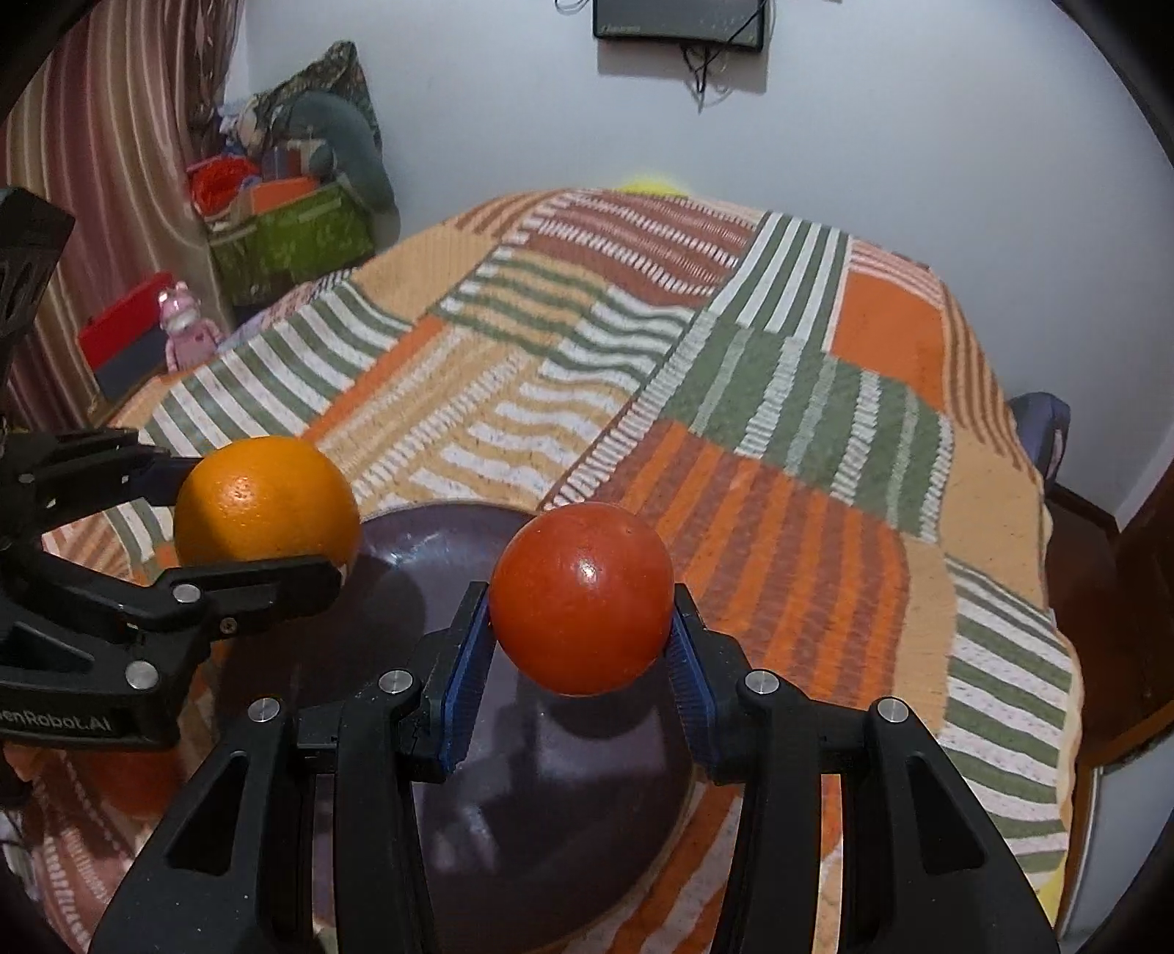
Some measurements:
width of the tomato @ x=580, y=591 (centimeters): 4.2
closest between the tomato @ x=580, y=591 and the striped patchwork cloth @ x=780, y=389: tomato
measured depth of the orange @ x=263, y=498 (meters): 0.106
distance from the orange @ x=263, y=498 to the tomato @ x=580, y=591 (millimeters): 91
